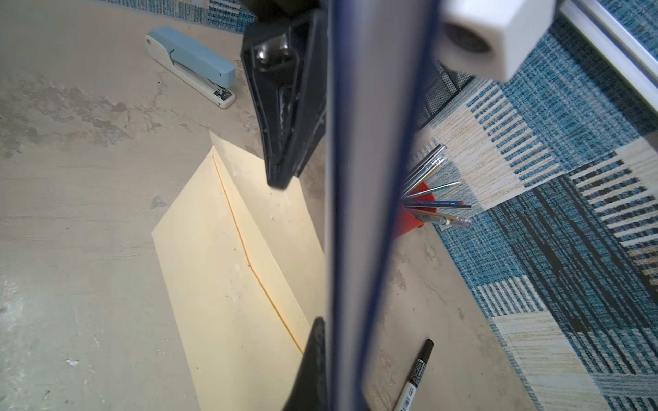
Planning a pinch grasp on the blue stapler: how wide is it? [inches] Round it. Just the number. 3
How far away from the viewer does the blue stapler sit? [inches] Round it. Just the number. 16
